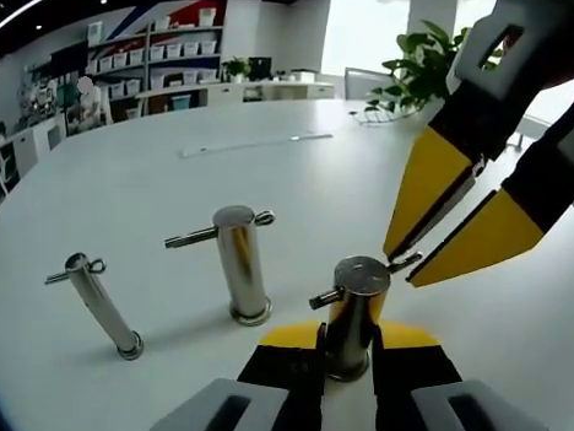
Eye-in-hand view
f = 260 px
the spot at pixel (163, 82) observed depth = 394.0 centimeters
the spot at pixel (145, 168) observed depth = 35.1 centimeters
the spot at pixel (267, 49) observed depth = 495.1 centimeters
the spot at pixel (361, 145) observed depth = 46.0 centimeters
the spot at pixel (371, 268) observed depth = 8.9 centimeters
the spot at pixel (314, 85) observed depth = 317.7 centimeters
